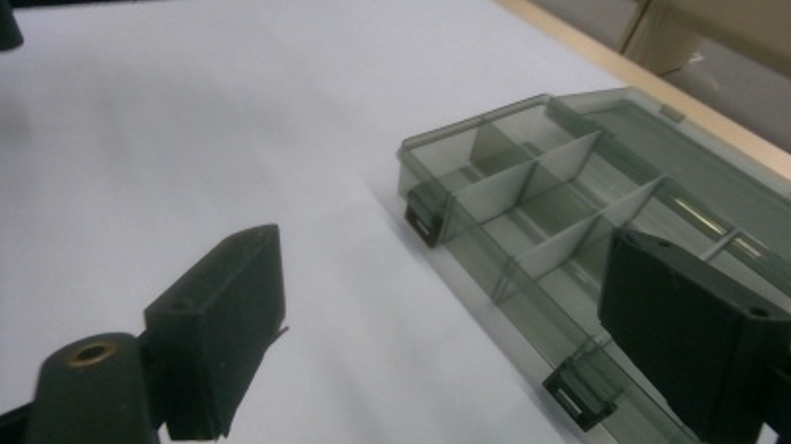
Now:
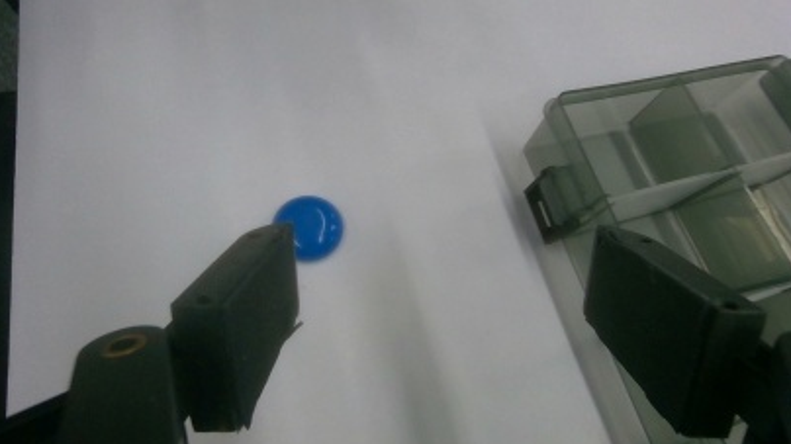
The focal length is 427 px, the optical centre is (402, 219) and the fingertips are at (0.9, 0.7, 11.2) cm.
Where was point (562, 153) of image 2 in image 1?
[415, 178]
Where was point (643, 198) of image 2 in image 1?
[484, 194]
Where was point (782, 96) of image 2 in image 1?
[561, 119]
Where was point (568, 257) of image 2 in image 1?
[452, 254]
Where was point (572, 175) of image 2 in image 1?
[425, 188]
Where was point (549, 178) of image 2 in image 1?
[412, 197]
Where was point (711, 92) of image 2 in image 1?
[516, 127]
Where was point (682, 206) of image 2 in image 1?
[523, 202]
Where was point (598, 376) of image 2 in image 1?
[496, 329]
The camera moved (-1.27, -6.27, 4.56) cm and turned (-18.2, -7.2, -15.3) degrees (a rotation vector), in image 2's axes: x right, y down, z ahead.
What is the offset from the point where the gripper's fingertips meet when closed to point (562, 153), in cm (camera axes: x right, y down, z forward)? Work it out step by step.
Match in image 1: (415, 178)
Lens distortion: small
Corrected for the turn = (415, 178) rotated by (18.2, 7.2, 15.3) degrees = (503, 45)
Parallax in y = 45 - 153 = -108 px
Pixels from centre = 45 - 219 = -174 px
Depth = (focal length × move down - pixels from centre × move ahead) / parallax = (427 × (-6.27) - (-174) × 4.56) / (-108) = (-2677.29 - (-793.44)) / (-108) = -1883.85 / (-108) = 17.4 cm
Right of the camera = (x - centre x) × depth / focal length = (562 - 402) × 17.4 / 427 = 6.5 cm
Down from the camera = (y - centre y) × depth / focal length = (153 - 219) × 17.4 / 427 = -2.7 cm
Offset = (right, down, depth) - fingertips = (6.5, -2.7, 17.4) - (0.9, 0.7, 11.2) = (5.6, -3.4, 6.2) cm
If I closed now, would that point be between the fingertips? no
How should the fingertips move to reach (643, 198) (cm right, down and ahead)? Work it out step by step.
Match in image 1: (484, 194)
Lens distortion: small
Corrected for the turn = (484, 194) rotated by (18.2, 7.2, 15.3) degrees = (572, 82)
Parallax in y = 82 - 198 = -116 px
Pixels from centre = 82 - 219 = -137 px
Depth = (focal length × move down - pixels from centre × move ahead) / parallax = (427 × (-6.27) - (-137) × 4.56) / (-116) = (-2677.29 - (-624.72)) / (-116) = -2052.57 / (-116) = 17.7 cm
Right of the camera = (x - centre x) × depth / focal length = (643 - 402) × 17.7 / 427 = 10.0 cm
Down from the camera = (y - centre y) × depth / focal length = (198 - 219) × 17.7 / 427 = -0.9 cm
Offset = (right, down, depth) - fingertips = (10.0, -0.9, 17.7) - (0.9, 0.7, 11.2) = (9.1, -1.6, 6.5) cm
If I closed now, would that point be between the fingertips? no
